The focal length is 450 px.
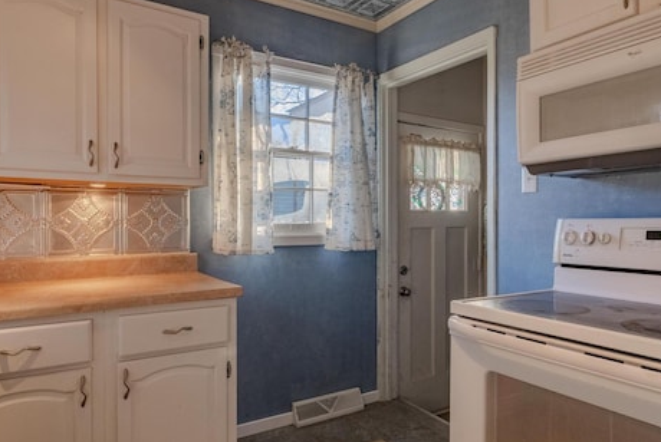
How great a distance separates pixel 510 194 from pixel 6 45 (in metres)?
2.12

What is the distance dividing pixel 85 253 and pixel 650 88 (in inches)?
88.4

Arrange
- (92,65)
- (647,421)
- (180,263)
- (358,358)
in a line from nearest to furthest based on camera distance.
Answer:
(647,421) → (92,65) → (180,263) → (358,358)

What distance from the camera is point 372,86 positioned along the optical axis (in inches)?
111

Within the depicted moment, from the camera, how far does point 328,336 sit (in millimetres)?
2737

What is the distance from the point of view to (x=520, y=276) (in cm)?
202

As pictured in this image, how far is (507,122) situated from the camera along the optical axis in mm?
2096

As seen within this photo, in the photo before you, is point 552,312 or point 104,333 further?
point 104,333

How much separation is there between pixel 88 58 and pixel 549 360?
76.4 inches

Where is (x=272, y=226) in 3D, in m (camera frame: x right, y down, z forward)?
(-0.31, 0.03, 2.44)

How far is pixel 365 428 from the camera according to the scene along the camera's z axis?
8.34 feet

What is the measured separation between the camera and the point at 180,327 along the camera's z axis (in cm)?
168

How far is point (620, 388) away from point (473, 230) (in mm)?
2329

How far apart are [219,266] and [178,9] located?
125cm

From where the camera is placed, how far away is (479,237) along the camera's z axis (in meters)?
3.26

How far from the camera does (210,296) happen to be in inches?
68.2

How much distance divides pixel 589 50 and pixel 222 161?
1657 mm

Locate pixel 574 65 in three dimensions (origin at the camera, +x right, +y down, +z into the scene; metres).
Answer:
(0.79, -0.50, 1.45)

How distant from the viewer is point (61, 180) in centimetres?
181

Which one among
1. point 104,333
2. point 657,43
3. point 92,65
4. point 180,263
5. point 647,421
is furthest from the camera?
point 180,263

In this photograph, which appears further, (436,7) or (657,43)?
(436,7)

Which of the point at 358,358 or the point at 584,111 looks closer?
the point at 584,111

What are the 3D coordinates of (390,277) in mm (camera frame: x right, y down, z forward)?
(385, 367, 2884)
